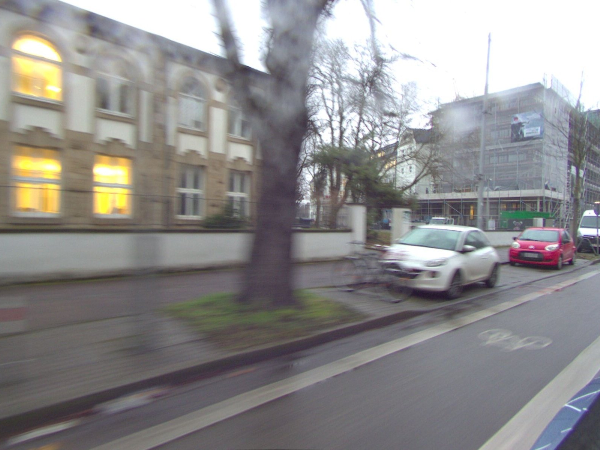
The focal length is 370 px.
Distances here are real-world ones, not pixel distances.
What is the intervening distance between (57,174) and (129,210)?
2.67 meters

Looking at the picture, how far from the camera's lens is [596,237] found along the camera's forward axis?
71.1ft

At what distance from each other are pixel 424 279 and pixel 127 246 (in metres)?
6.26

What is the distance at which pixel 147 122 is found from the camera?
12.8ft

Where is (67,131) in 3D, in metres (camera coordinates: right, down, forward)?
(-7.89, -3.04, 12.13)

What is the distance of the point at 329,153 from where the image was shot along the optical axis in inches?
866

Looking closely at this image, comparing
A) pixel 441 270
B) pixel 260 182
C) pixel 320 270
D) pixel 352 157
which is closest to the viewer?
pixel 260 182

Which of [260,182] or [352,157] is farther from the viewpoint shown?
[352,157]

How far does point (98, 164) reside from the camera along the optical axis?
42.8ft

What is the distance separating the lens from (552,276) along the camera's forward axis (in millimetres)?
11616

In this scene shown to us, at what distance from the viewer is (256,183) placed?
5.47 metres

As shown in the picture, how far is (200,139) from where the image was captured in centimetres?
1564

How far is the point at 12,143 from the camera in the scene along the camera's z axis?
36.5ft

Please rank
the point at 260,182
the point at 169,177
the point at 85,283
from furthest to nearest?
the point at 169,177, the point at 85,283, the point at 260,182

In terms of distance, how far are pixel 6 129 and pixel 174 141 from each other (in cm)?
555

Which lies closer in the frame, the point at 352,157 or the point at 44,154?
the point at 44,154

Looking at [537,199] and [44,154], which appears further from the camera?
[537,199]

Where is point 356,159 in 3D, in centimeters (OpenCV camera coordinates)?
(331, -376, 2234)

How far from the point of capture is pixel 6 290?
239 inches

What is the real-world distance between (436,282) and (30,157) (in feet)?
43.5

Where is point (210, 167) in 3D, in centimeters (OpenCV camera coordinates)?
(-390, -242, 1597)

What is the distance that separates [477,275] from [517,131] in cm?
5608

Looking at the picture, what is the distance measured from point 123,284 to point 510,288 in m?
8.88
